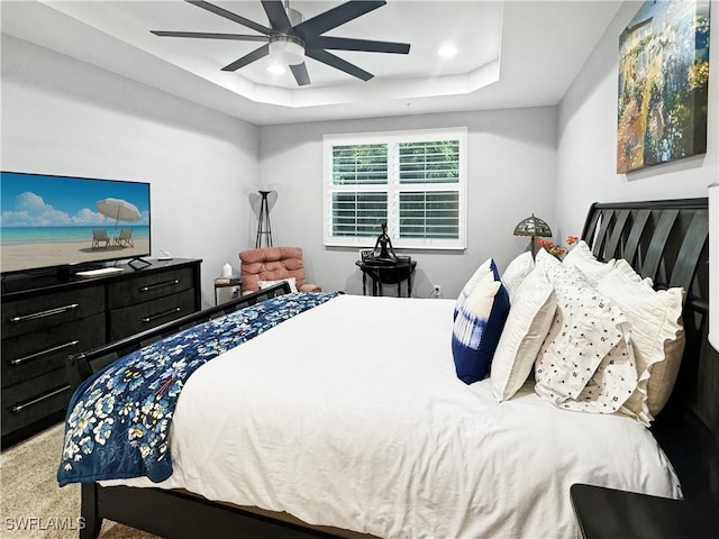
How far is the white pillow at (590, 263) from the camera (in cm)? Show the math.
Edge pixels: (570, 249), (606, 274)
Real size ~ 20.6 cm
Size in the image = sqrt((606 - 570)**2 + (274 - 249)**2) = 44 px
Focal length ~ 440 px
Depth = focal length * real size / size in the image = 440 * 20.6 / 44 = 206.0 cm
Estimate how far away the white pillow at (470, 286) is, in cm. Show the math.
Edge pixels: (453, 312), (497, 271)
Real size ~ 30.0 cm
Size in the image = sqrt((497 - 453)**2 + (312 - 271)**2) = 60 px
Depth = focal length * real size / size in the image = 440 * 30.0 / 60 = 220.0 cm
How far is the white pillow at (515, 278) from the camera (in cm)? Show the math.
Edge pixels: (530, 251), (506, 289)
Real size ~ 23.4 cm
Size in the image = sqrt((530 - 506)**2 + (289 - 251)**2) = 45 px
Depth = focal length * real size / size in the image = 440 * 23.4 / 45 = 228.8 cm
